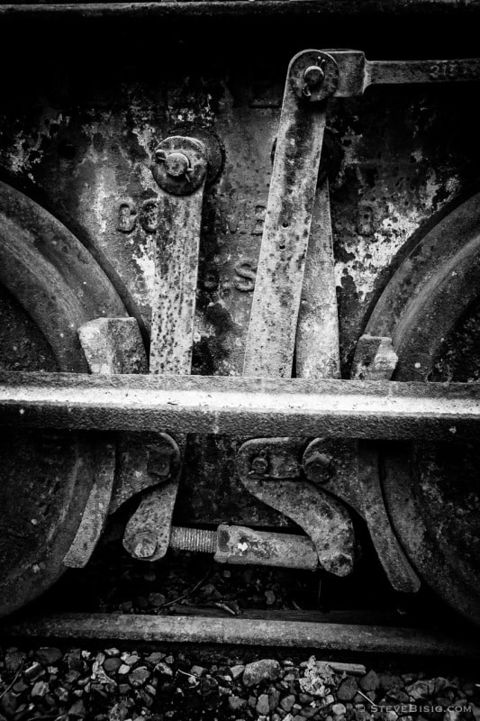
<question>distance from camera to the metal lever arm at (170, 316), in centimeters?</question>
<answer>Close to 96.4 centimeters.</answer>
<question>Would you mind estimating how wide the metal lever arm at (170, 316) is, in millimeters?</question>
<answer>The metal lever arm at (170, 316): about 77 millimeters.</answer>
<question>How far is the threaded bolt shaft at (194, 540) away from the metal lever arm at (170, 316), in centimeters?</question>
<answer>Estimated: 48.1 centimeters.</answer>
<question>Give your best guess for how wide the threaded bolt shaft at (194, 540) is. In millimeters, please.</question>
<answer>About 49 millimeters across.</answer>
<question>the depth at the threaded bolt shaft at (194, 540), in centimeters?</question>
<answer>Maybe 105.9 centimeters.</answer>
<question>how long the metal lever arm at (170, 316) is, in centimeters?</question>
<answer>81.2 centimeters.</answer>
